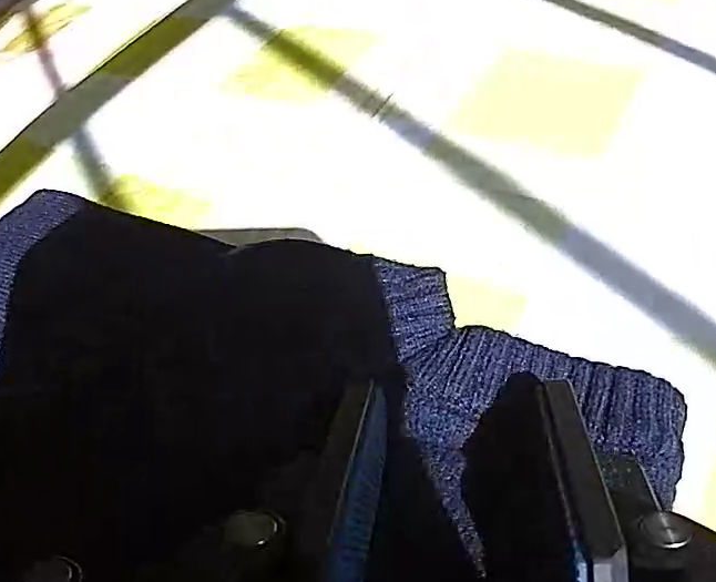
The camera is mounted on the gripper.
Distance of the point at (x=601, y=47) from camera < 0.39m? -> yes
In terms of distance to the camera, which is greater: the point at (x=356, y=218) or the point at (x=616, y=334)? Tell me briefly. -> The point at (x=356, y=218) is farther.
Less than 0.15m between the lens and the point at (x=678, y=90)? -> no
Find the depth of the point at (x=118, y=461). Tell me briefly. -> I'd say 0.127m.
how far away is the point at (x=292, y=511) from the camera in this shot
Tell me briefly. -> 0.084m from the camera.
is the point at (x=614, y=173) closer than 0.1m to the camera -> no
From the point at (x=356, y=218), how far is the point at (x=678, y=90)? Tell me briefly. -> Roughly 0.118m in a straight line.
